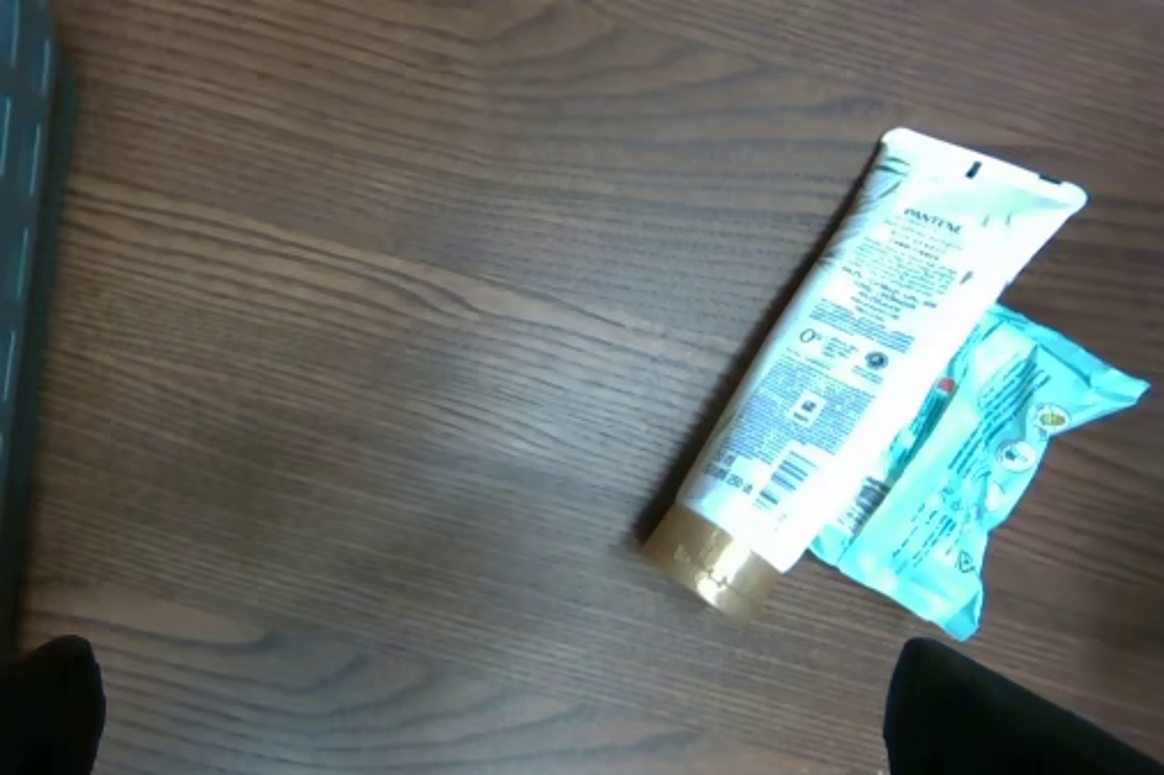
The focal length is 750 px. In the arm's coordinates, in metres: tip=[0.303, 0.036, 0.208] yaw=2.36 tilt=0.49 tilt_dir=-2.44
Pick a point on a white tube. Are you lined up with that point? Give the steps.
White tube: at (859, 346)
Going straight down, the gripper lands at: (452, 514)
Gap right in the picture: about 0.154 m
Gap up in the picture: about 0.069 m
Picture right, in the arm's axes = (cos(yaw), sin(yaw)) = (cos(2.36), sin(2.36)) = (-0.710, 0.704)
Picture up, in the arm's axes = (-sin(yaw), cos(yaw)) = (-0.704, -0.710)
Move = gap right * picture right + gap up * picture up = 0.154 * (-0.710, 0.704) + 0.069 * (-0.704, -0.710) = (-0.158, 0.059) m
Goal = tip + move = (0.303, 0.036) + (-0.158, 0.059) = (0.145, 0.095) m
Distance to move = sqrt((-0.158)^2 + 0.059^2) = 0.169 m
Lined up (within 0.02 m)? 0.169 >= 0.02, so no
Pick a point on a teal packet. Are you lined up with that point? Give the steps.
Teal packet: at (985, 472)
Going straight down, the gripper lands at: (452, 514)
Gap right in the picture: about 0.202 m
Gap up in the picture: about 0.021 m
Picture right, in the arm's axes = (cos(yaw), sin(yaw)) = (cos(2.36), sin(2.36)) = (-0.710, 0.704)
Picture up, in the arm's axes = (-sin(yaw), cos(yaw)) = (-0.704, -0.710)
Move = gap right * picture right + gap up * picture up = 0.202 * (-0.710, 0.704) + 0.021 * (-0.704, -0.710) = (-0.158, 0.127) m
Goal = tip + move = (0.303, 0.036) + (-0.158, 0.127) = (0.145, 0.163) m
Distance to move = sqrt((-0.158)^2 + 0.127^2) = 0.203 m
Lined up (within 0.02 m)? 0.203 >= 0.02, so no
